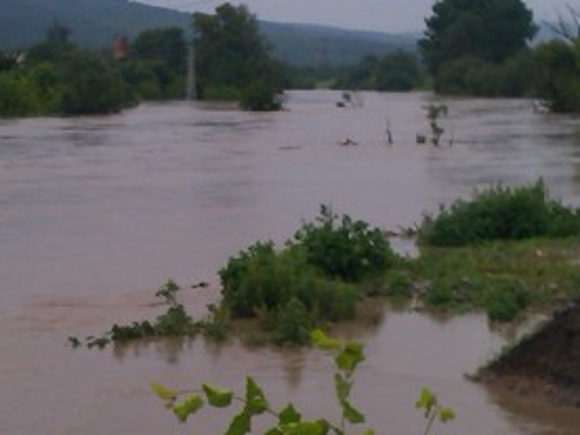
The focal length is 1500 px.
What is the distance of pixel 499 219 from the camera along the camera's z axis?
1826 centimetres

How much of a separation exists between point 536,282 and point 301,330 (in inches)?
125

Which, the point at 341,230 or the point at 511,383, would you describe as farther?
the point at 341,230

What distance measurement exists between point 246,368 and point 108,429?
2.24 m

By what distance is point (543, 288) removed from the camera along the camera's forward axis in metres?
14.3

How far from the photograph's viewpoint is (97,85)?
71386mm

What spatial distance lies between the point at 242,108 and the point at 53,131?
24.8 metres

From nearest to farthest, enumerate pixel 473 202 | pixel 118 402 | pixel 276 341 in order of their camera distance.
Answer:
pixel 118 402
pixel 276 341
pixel 473 202

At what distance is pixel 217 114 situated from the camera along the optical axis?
7232cm

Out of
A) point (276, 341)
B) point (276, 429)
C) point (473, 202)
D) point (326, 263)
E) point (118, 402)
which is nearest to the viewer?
point (276, 429)

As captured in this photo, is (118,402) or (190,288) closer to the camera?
(118,402)

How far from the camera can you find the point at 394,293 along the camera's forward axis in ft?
47.9

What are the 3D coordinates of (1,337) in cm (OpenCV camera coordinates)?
(-250, 104, 1289)

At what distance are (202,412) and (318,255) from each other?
16.4ft

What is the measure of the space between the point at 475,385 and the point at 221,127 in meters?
47.9

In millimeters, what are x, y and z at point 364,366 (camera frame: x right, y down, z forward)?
(576, 1163, 11817)

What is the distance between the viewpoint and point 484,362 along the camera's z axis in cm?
1154

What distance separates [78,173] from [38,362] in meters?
21.4

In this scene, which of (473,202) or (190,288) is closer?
(190,288)

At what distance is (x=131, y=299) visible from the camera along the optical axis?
48.9 ft

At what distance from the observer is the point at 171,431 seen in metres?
9.54

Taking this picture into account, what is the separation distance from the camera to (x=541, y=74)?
68.5 m

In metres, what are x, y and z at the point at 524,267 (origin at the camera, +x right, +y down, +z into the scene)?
(2.37, 0.51, 15.58)
